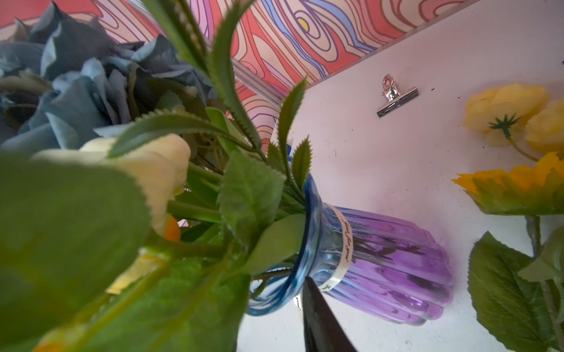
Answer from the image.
[request] Can you say whether moving the gripper left would take it away from the vase at (x=396, y=282)?
[reply] yes
[request] Would the gripper's fingertips need to travel 400 mm or less in a straight line to reach the sunflower at (x=500, y=194)?
[reply] yes
[request] To place the sunflower at (x=500, y=194) at the vase at (x=396, y=282), would a person move it down or up in the picture?
[reply] down
